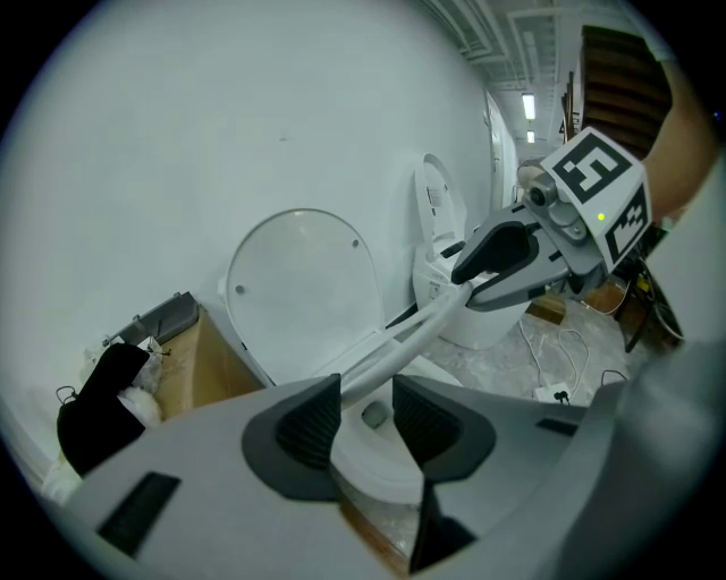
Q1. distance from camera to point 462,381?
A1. 0.732 m

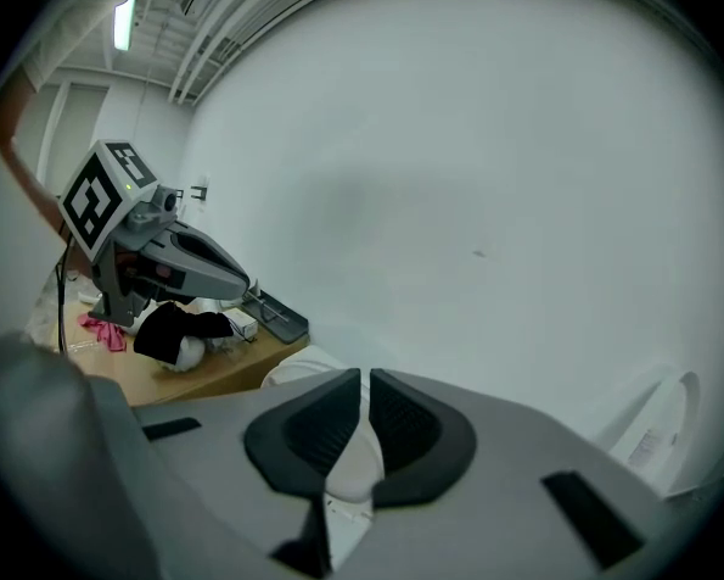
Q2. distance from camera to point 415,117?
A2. 0.337 m

